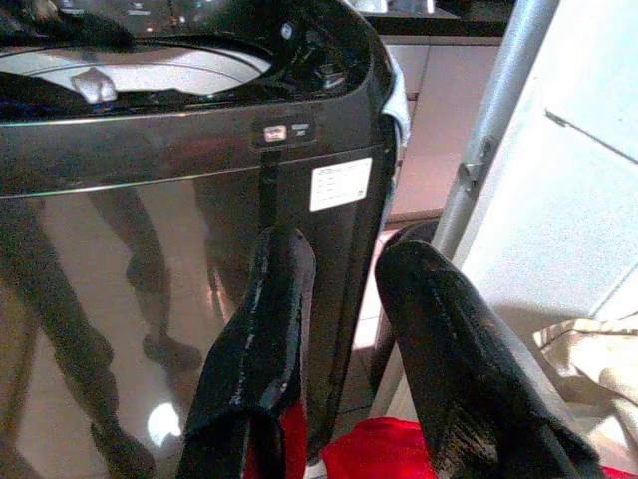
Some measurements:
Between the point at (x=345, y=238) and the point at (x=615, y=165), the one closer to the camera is the point at (x=615, y=165).
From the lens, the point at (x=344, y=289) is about 50.0 cm away.
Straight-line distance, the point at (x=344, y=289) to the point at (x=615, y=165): 31.3 cm.
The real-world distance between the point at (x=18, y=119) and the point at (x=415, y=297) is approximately 30.4 cm.
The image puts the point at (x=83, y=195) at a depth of 30.7 cm.
